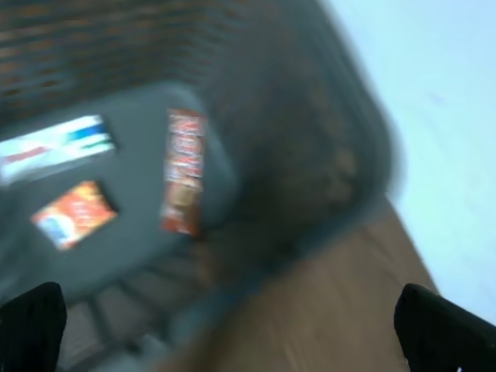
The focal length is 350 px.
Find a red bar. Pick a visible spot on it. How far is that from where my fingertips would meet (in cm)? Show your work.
Where the fingertips would meet: pixel (223, 303), depth ≈ 9.5 cm
Red bar: pixel (184, 170), depth ≈ 47.8 cm
Forward = object depth - fingertip depth = 47.8 - 9.5 = 38.3 cm
Right of the fingertips ≈ -5.7 cm
Down from the fingertips ≈ -4.6 cm
Total distance = √(forward² + right² + down²) = √(38.3² + (-5.7)² + (-4.6)²) = 39.0 cm
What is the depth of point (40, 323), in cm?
8.9
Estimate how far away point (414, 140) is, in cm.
60.4
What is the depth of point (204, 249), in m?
0.443
